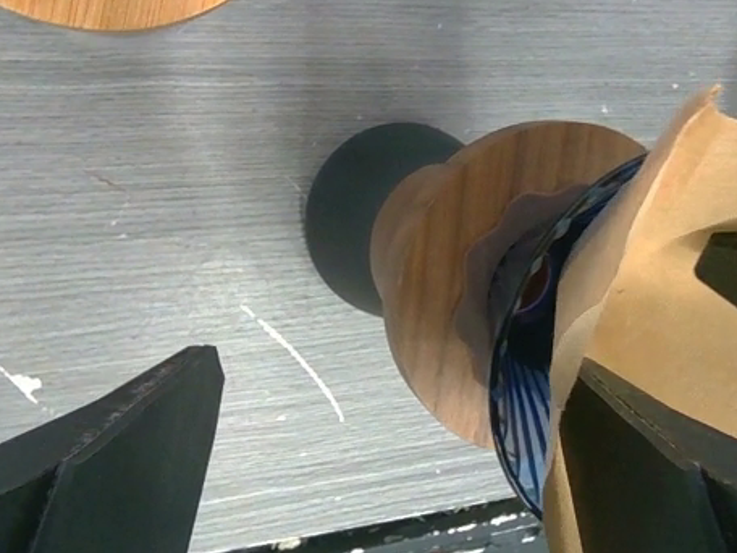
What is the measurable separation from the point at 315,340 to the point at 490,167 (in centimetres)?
17.3

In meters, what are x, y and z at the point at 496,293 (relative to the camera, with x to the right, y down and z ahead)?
(0.034, 0.004, 0.183)

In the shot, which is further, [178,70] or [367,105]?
[367,105]

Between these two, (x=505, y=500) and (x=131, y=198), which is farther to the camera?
(x=505, y=500)

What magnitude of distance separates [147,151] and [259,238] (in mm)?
60

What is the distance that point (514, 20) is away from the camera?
1.081 feet

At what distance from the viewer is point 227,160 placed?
12.04 inches

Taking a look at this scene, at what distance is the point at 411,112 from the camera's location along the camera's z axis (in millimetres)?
325

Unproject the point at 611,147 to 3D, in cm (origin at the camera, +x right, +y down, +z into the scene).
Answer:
(6.9, -3.6, 19.5)

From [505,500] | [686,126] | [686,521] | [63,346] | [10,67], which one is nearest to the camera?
[686,521]

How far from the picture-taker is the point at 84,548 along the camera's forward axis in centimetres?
8.7

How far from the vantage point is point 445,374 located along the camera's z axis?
0.196m

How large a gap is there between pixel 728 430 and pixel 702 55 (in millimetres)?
278

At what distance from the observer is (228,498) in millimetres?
343

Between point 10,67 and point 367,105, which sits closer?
point 10,67

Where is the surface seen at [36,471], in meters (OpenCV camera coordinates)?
(-0.039, 0.023, 0.082)

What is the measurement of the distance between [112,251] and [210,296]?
0.046 metres

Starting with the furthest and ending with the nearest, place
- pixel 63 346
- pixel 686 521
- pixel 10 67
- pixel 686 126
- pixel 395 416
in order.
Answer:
1. pixel 395 416
2. pixel 63 346
3. pixel 10 67
4. pixel 686 126
5. pixel 686 521

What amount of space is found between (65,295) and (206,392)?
184mm

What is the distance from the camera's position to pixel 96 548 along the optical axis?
0.090 meters

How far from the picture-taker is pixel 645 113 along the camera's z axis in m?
0.362

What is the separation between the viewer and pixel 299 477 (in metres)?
0.351
